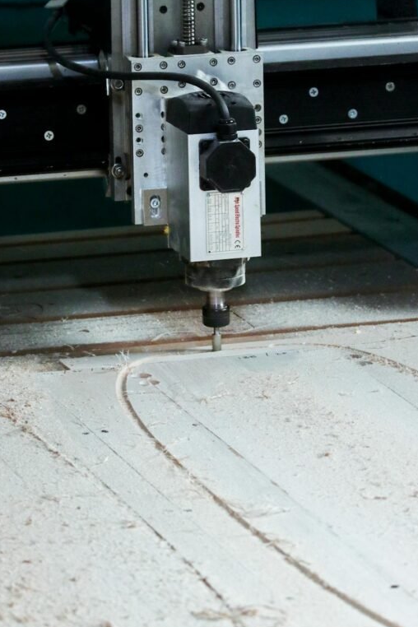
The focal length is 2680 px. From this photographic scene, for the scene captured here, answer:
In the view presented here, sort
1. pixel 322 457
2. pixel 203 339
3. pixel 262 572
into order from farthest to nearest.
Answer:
pixel 203 339, pixel 322 457, pixel 262 572

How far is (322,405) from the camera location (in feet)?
12.4

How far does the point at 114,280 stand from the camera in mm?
4819

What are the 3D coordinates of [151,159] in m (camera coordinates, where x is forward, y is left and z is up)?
(3.94, 0.08, 0.23)

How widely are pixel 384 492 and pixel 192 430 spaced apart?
1.39ft

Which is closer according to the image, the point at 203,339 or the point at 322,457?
the point at 322,457

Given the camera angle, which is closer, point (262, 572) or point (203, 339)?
point (262, 572)

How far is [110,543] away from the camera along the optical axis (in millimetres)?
3073

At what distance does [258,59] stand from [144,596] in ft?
4.24

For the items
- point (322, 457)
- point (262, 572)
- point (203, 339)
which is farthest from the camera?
point (203, 339)

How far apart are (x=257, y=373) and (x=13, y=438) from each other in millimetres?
523

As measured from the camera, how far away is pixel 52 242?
5.21 meters

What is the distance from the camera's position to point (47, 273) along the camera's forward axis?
16.1ft

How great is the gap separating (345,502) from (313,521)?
10 centimetres

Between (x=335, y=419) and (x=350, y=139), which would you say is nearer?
(x=335, y=419)

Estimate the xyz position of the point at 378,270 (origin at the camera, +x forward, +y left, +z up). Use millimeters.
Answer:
(4864, -307, 78)

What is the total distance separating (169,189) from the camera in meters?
3.94

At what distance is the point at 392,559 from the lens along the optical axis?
299 centimetres

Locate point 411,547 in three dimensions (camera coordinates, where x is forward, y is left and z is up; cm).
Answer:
(304, -23, -27)

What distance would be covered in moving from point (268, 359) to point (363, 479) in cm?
76

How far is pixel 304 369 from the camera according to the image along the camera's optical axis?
4.01m

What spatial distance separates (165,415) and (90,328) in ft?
2.26

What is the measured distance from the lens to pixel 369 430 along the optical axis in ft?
11.9
